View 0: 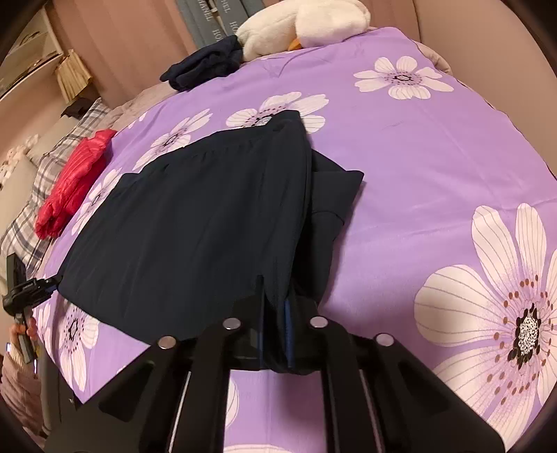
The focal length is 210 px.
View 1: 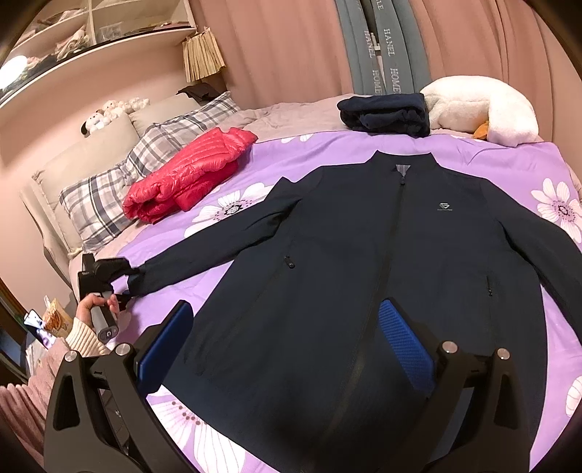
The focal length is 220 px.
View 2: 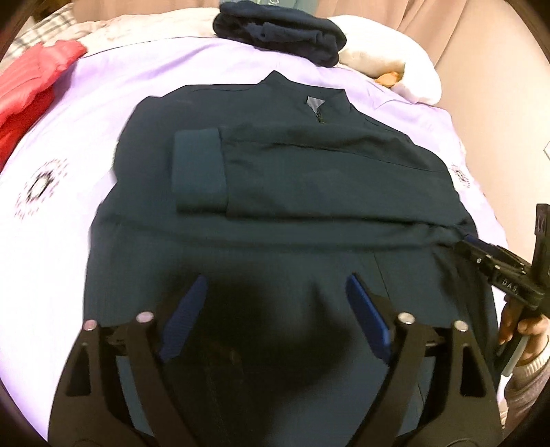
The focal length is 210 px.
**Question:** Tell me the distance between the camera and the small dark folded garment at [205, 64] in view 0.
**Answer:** 49.4 centimetres

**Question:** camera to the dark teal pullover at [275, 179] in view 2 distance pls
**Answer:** 19.0 centimetres

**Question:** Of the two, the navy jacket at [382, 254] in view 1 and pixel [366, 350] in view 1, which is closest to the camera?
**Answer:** pixel [366, 350] in view 1

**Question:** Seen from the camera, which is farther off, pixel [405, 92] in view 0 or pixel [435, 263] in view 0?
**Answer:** pixel [405, 92] in view 0

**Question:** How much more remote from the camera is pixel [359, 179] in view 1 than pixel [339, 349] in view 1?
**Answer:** 28.3 centimetres

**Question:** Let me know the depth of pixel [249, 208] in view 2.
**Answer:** 16.9 centimetres

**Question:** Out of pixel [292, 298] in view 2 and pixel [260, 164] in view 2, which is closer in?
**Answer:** pixel [292, 298] in view 2

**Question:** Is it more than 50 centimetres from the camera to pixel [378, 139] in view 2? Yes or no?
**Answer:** no

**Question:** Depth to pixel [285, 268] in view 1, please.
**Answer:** 34.8 centimetres

